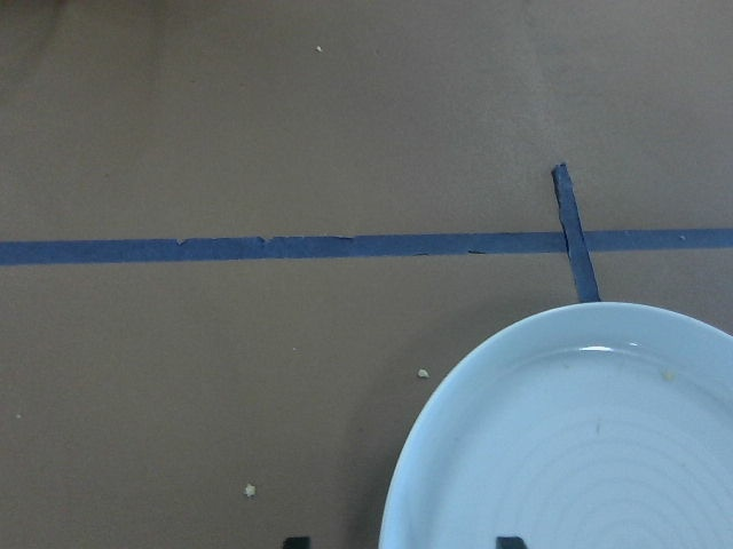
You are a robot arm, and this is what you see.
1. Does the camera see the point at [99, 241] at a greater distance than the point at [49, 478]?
yes
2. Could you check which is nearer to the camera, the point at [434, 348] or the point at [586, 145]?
the point at [434, 348]
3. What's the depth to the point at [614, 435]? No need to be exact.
~20cm
